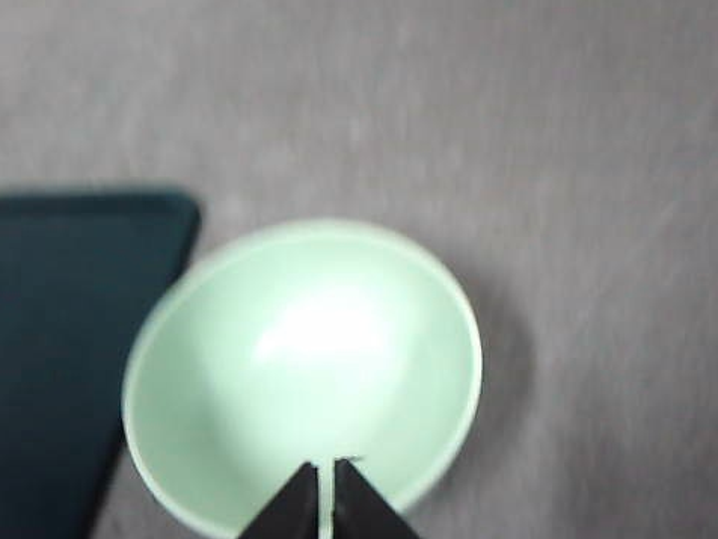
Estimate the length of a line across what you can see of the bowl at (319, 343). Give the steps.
Actual size ≈ 13.1 cm
Edge pixels: (133, 459), (470, 307)
Apparent size = √((470 - 133)² + (459 - 307)²) = 370 px
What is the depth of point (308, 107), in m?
0.399
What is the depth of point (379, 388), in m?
0.296
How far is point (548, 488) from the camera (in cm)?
25.8
